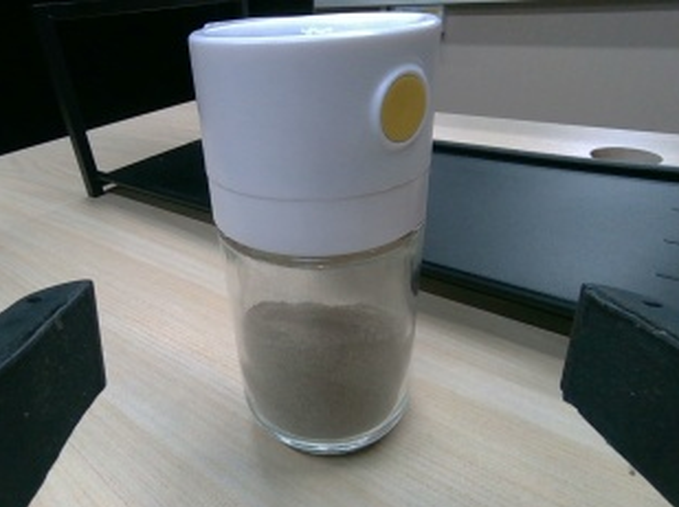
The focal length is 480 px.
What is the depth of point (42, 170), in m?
0.489
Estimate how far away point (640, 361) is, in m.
0.072
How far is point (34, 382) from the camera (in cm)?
6.9
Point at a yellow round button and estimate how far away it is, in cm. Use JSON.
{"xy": [403, 108], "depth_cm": 10.4}
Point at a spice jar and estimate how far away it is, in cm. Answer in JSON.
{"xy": [313, 82], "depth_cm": 9.8}
